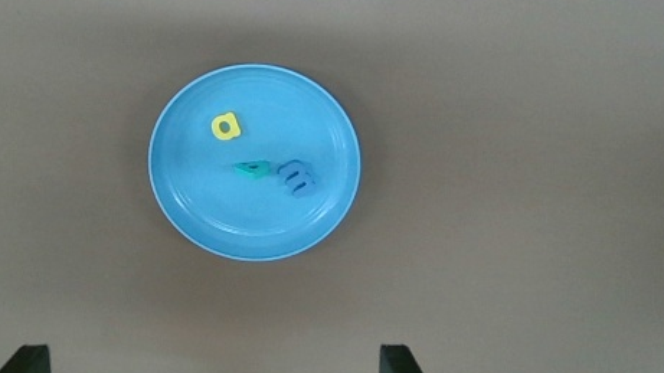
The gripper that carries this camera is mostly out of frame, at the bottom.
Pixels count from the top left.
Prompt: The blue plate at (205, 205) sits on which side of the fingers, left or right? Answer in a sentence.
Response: For alignment with the blue plate, the direction of travel is left.

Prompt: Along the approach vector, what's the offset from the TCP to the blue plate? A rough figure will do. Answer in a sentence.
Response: The blue plate lies ahead of the gripper tips, along the gripper axis, by 39 centimeters.

